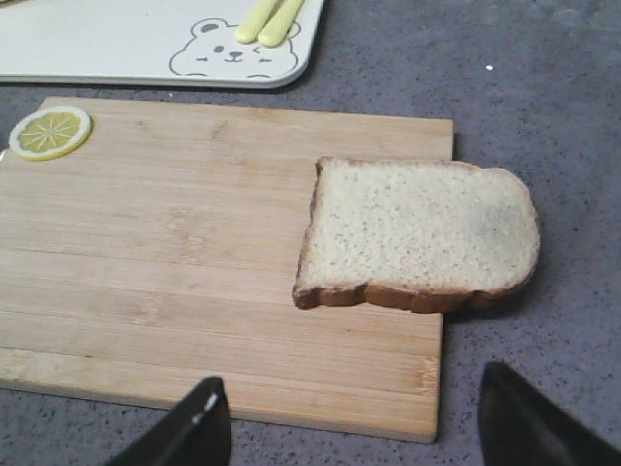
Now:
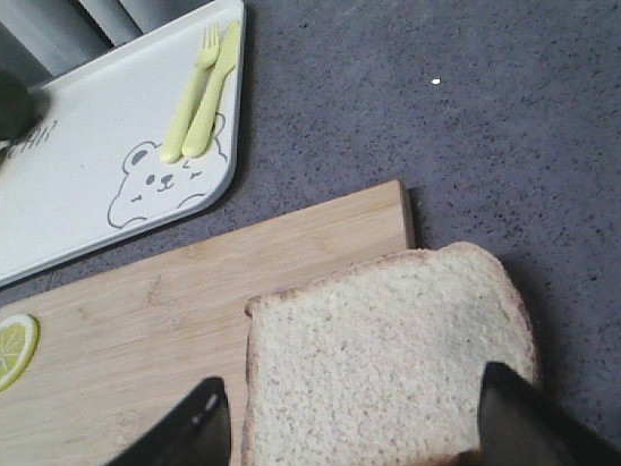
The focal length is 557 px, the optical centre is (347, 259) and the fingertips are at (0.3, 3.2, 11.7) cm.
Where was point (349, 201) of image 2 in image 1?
[408, 121]
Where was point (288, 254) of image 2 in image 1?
[350, 141]
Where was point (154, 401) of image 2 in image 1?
[210, 208]
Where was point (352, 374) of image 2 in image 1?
[402, 227]
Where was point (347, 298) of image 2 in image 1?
[405, 179]
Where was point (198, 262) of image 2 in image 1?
[266, 123]
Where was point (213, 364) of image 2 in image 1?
[269, 197]
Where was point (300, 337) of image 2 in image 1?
[362, 193]
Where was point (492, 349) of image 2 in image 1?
[510, 238]
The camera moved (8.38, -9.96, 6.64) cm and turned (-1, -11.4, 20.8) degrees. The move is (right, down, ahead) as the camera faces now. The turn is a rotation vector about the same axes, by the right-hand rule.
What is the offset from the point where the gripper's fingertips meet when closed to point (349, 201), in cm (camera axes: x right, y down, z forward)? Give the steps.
Same point in image 1: (408, 121)
Lens distortion: small
With the camera's turn undone = (408, 121) rotated by (1, 11.4, -20.8) degrees = (464, 72)
Disparity in y = 72 - 201 = -129 px
Pixels from centre = 72 - 259 = -187 px
Depth = (focal length * move down - pixels from centre * move ahead) / disparity = (557 * (-9.96) - (-187) * 6.64) / (-129) = (-5547.72 - (-1241.68)) / (-129) = -4306.04 / (-129) = 33.4 cm
Right of the camera = (x - centre x) * depth / focal length = (349 - 347) * 33.4 / 557 = 0.1 cm
Down from the camera = (y - centre y) * depth / focal length = (201 - 259) * 33.4 / 557 = -3.5 cm
From the fingertips = (right, down, depth) - fingertips = (0.1, -3.5, 33.4) - (0.3, 3.2, 11.7) = (-0.2, -6.7, 21.7) cm
Would closing now pinch that exact spot? no
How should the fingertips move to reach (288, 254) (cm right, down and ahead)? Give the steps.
Same point in image 1: (350, 141)
Lens distortion: small
With the camera's turn undone = (350, 141) rotated by (1, 11.4, -20.8) degrees = (415, 116)
Disparity in y = 116 - 254 = -138 px
Pixels from centre = 116 - 259 = -143 px
Depth = (focal length * move down - pixels from centre * move ahead) / disparity = (557 * (-9.96) - (-143) * 6.64) / (-138) = (-5547.72 - (-949.52)) / (-138) = -4598.2 / (-138) = 33.3 cm
Right of the camera = (x - centre x) * depth / focal length = (288 - 347) * 33.3 / 557 = -3.5 cm
Down from the camera = (y - centre y) * depth / focal length = (254 - 259) * 33.3 / 557 = -0.3 cm
From the fingertips = (right, down, depth) - fingertips = (-3.5, -0.3, 33.3) - (0.3, 3.2, 11.7) = (-3.8, -3.5, 21.6) cm
Would closing now pinch that exact spot? no
